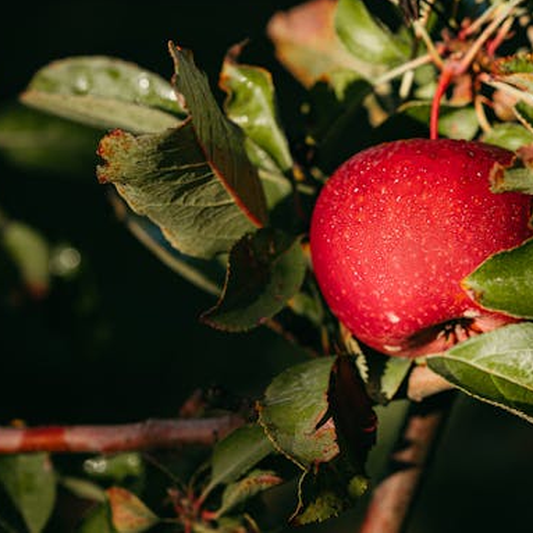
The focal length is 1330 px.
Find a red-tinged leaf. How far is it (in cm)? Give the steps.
Pixel: (219, 139)
Endpoints: (170, 43), (262, 224)
Apparent size = √((262 - 170)² + (224 - 43)²) = 203 px
True size ≈ 6.1 cm
Distance from the camera = focal length × true size / apparent size = 1330 × 6.1 / 203 = 40.0 cm
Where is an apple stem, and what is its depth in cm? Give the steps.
Pixel: (439, 96)
Endpoints: (430, 138), (450, 60)
Apparent size = √((450 - 430)² + (138 - 60)²) = 81 px
True size ≈ 2.7 cm
Distance from the camera = focal length × true size / apparent size = 1330 × 2.7 / 81 = 44.3 cm
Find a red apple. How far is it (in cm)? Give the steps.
Pixel: (412, 240)
Endpoints: (356, 337), (471, 142)
Apparent size = √((471 - 356)² + (337 - 142)²) = 226 px
True size ≈ 6.8 cm
Distance from the camera = focal length × true size / apparent size = 1330 × 6.8 / 226 = 40.0 cm
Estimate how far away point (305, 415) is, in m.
0.392
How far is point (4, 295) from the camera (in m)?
0.597
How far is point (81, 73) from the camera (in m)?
0.470
